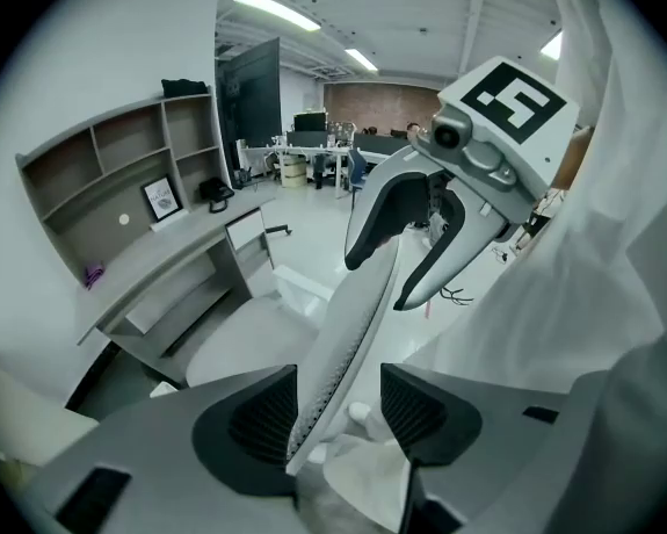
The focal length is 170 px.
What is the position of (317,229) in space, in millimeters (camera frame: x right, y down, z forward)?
(-194, -449, 2058)

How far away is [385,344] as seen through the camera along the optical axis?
1.00m

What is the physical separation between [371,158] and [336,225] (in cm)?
105.6

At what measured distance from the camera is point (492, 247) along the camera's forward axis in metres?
1.99

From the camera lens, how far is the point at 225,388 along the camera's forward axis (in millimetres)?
51

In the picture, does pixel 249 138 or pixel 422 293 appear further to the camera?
pixel 249 138

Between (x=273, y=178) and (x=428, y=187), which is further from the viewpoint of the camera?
(x=273, y=178)

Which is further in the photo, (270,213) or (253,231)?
(270,213)

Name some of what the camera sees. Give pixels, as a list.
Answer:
- backrest (353, 319)

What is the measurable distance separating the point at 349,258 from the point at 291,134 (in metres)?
3.40

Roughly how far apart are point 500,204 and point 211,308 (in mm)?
1426

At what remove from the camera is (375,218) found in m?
0.12

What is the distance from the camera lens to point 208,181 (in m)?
0.85

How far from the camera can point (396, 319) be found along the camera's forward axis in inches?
44.82

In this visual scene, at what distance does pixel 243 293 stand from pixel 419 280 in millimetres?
1160

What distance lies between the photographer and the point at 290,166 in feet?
10.07

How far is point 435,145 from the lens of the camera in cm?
10.3

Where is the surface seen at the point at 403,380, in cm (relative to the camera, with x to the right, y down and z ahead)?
(3.2, 5.2, 6.7)
